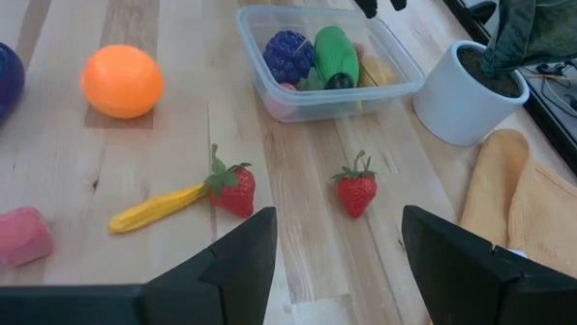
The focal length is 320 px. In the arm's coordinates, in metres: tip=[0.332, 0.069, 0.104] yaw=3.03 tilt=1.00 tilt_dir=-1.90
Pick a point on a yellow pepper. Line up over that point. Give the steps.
Yellow pepper: at (155, 209)
Going straight down, the gripper lands at: (267, 294)
Error right in the image ~ -0.081 m
Error up in the image ~ 0.046 m
Image right, in the arm's axes = (cos(yaw), sin(yaw)) = (cos(3.03), sin(3.03)) = (-0.994, 0.111)
Image up, in the arm's axes = (-sin(yaw), cos(yaw)) = (-0.111, -0.994)
Move = error right * image right + error up * image up = -0.081 * (-0.994, 0.111) + 0.046 * (-0.111, -0.994) = (0.075, -0.055) m
Goal = tip + move = (0.332, 0.069) + (0.075, -0.055) = (0.407, 0.014) m
Length of the move = sqrt(0.075**2 + (-0.055)**2) = 0.093 m
Lined up before moving (within 0.02 m)? 0.093 >= 0.02, so no
